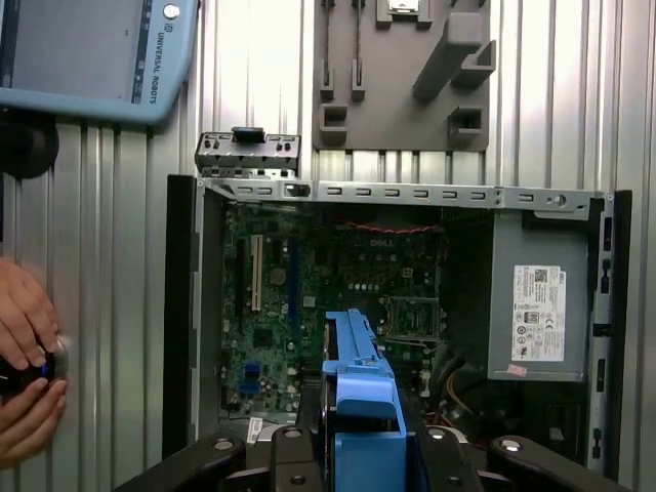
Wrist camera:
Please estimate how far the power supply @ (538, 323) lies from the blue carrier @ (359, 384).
They're about 25.5cm apart.
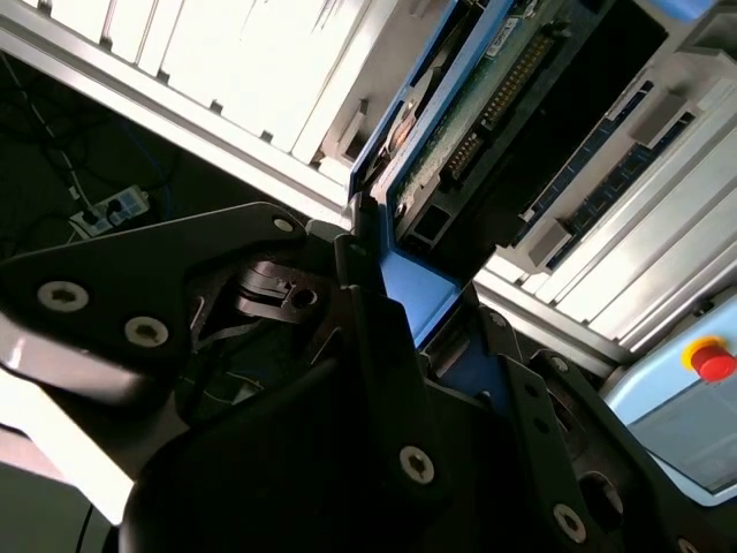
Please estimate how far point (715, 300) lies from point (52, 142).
They're about 140.1cm apart.
